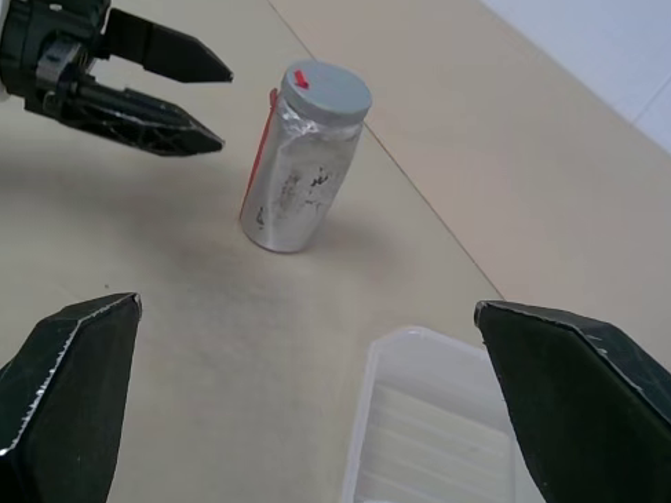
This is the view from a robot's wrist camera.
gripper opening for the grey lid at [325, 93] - 5 centimetres
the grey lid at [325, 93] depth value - 29 centimetres
